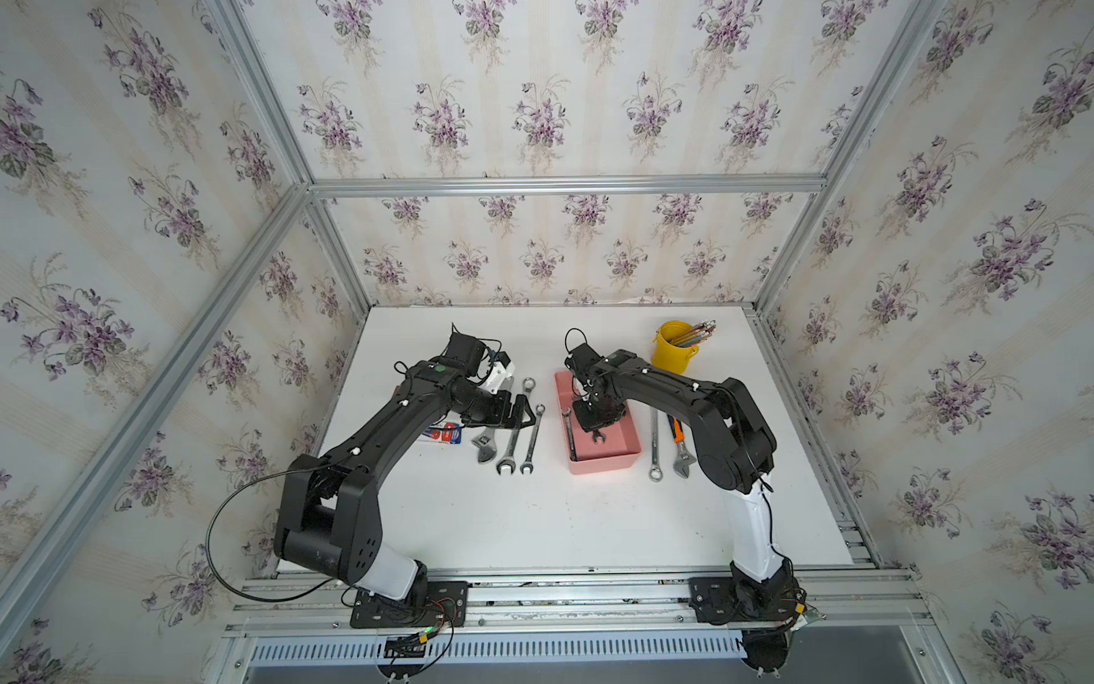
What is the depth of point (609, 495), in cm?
88.0
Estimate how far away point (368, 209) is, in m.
1.023
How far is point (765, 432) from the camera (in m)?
0.568
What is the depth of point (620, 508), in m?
0.868
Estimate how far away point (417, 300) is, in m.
1.246
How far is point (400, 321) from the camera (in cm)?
123.5
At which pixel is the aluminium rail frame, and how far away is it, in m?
(517, 618), 0.734 m
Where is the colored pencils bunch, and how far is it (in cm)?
(697, 334), 96.3 cm
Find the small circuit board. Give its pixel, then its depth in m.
(412, 645), 0.722 m
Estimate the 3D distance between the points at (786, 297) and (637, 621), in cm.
92.2
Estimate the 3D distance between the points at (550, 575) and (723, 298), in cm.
92.1
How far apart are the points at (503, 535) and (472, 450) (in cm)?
21.8
